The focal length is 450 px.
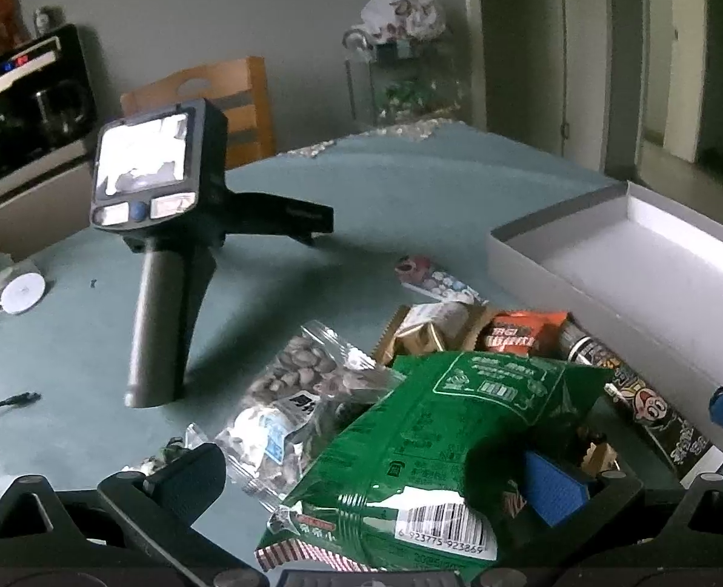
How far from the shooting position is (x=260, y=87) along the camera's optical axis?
1148 millimetres

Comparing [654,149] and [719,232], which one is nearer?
[719,232]

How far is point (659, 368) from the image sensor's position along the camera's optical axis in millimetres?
201

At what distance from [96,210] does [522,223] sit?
0.963ft

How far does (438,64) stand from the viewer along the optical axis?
1386 millimetres

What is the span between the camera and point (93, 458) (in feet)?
0.753

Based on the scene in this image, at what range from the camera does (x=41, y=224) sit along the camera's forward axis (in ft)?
3.022

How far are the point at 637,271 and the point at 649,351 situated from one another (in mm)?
132

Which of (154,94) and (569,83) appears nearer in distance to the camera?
(154,94)

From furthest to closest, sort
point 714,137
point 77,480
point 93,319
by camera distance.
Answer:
point 714,137 > point 93,319 > point 77,480

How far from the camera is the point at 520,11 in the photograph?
6.862 feet

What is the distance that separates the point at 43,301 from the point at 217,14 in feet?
3.830

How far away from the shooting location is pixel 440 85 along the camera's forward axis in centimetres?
143.4

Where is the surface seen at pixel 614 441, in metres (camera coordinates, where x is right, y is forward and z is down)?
(0.128, 0.194, 0.072)

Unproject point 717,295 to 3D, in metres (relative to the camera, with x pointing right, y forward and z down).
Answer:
(0.276, 0.272, -0.006)

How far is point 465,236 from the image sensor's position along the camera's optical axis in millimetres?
381

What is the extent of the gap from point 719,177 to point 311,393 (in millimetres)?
3421

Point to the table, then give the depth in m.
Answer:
[393,202], 0.453 m
